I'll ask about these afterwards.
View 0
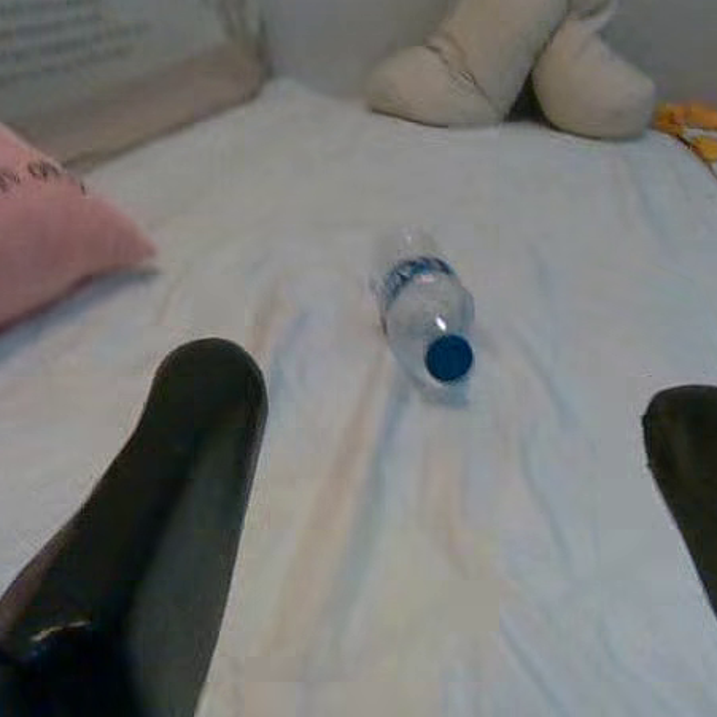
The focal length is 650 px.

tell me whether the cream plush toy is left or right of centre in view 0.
right
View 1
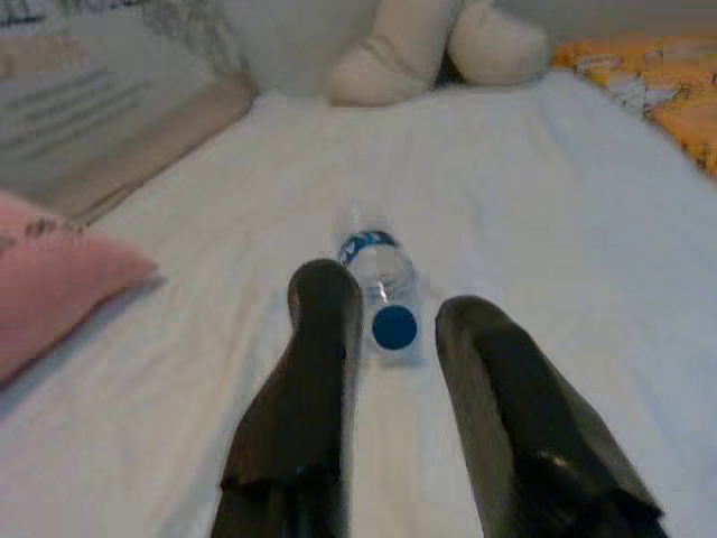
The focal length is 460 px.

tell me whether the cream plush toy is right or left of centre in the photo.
right
